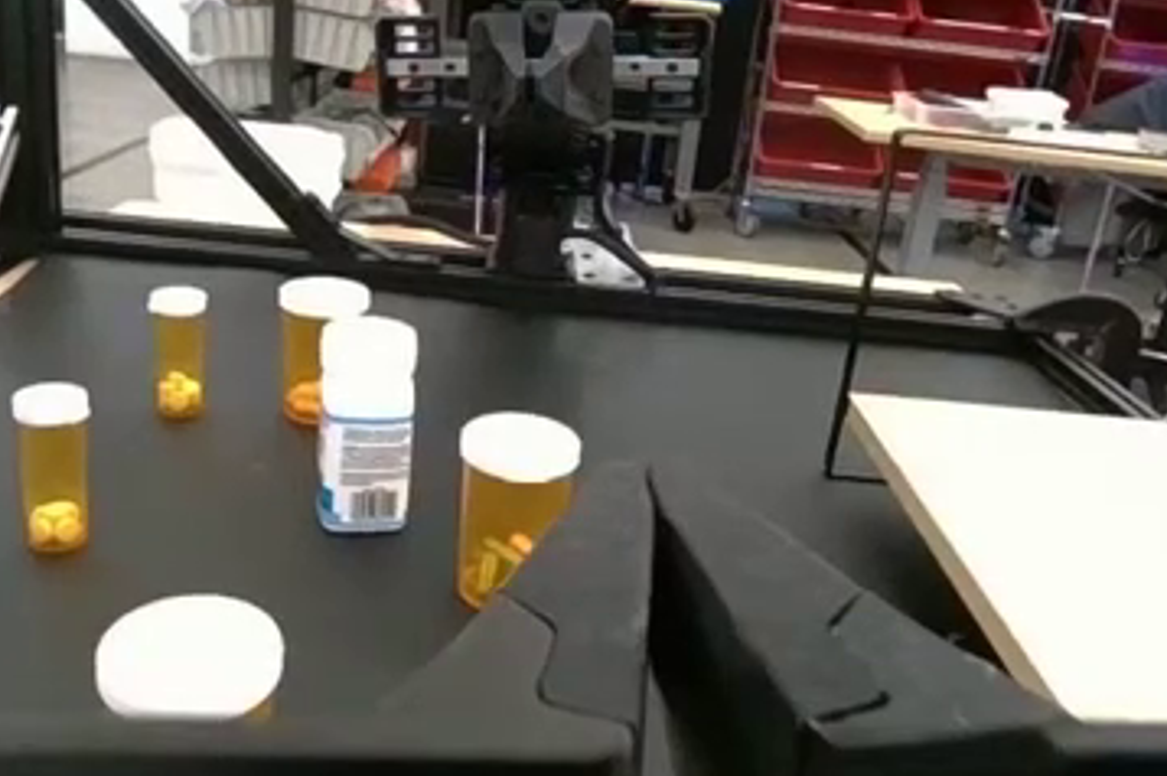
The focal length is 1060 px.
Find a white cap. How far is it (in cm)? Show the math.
Position in the image: (193, 650)
Opposite edges: (96, 656), (281, 656)
Apparent size = 281 - 96 = 185 px
Physical size ≈ 4.5 cm
Depth = focal length × physical size / apparent size = 1060 × 4.5 / 185 = 25.8 cm
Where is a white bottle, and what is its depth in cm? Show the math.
Position in the image: (369, 343)
Opposite edges: (364, 530), (369, 318)
Apparent size = √((369 - 364)² + (530 - 318)²) = 212 px
Physical size ≈ 8.9 cm
Depth = focal length × physical size / apparent size = 1060 × 8.9 / 212 = 44.5 cm
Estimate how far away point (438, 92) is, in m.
0.588
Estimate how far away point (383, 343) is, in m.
0.437
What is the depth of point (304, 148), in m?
2.376
